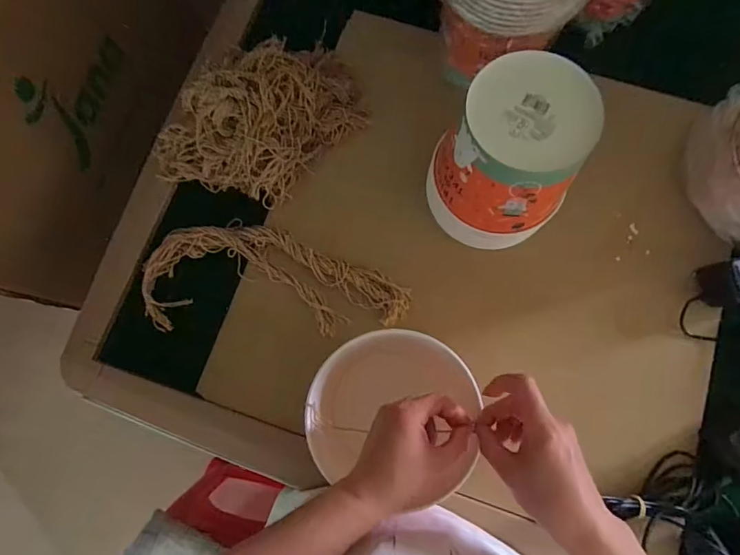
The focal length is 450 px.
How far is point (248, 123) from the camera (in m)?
0.531
